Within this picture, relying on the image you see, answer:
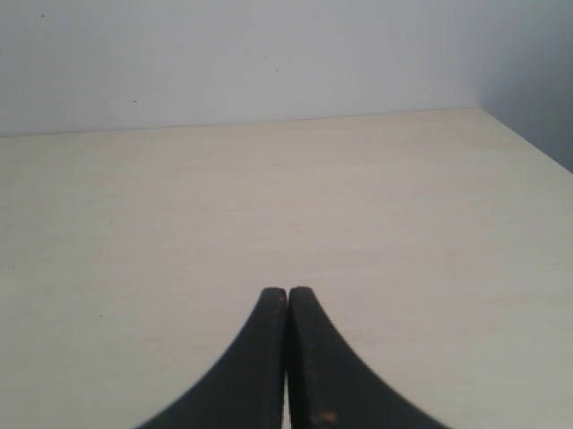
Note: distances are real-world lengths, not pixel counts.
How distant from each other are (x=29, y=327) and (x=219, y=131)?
1.218 ft

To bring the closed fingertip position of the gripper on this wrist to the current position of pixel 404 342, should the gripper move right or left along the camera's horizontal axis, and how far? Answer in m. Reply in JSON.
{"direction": "right", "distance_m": 0.089}

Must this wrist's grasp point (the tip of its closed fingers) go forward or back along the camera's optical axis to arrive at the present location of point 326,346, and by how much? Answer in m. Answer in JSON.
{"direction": "back", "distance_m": 0.034}

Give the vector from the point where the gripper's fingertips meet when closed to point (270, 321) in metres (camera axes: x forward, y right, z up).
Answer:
(-0.025, -0.005, 0.007)

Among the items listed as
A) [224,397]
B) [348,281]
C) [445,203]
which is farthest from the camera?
[445,203]

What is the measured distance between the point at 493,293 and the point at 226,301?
0.229 meters

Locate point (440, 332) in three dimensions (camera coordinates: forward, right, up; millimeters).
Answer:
(348, 122, -106)

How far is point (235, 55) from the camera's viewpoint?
0.604 m

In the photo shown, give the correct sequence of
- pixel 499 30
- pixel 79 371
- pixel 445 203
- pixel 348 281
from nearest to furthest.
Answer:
pixel 79 371 < pixel 348 281 < pixel 445 203 < pixel 499 30

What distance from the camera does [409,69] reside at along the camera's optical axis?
2.154ft

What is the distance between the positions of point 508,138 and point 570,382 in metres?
0.406

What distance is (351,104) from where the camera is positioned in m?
0.678

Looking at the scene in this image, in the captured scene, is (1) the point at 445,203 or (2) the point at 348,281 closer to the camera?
(2) the point at 348,281

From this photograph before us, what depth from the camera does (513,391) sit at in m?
0.306

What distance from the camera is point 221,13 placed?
0.569m

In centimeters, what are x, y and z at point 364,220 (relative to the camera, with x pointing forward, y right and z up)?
(46.9, 8.5, -2.4)

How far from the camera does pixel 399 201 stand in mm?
498

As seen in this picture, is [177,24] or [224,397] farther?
[177,24]

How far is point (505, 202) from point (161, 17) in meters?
0.470

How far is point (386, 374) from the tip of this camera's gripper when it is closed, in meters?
0.228

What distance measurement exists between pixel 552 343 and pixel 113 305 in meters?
0.349

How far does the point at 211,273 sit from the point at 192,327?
6.0cm

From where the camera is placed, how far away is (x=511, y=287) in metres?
0.390

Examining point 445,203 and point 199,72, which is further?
point 199,72

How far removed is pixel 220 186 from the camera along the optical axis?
52.1 centimetres

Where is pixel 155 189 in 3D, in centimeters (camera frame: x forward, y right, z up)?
(51.4, -15.1, 1.0)

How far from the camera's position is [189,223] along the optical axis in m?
0.460
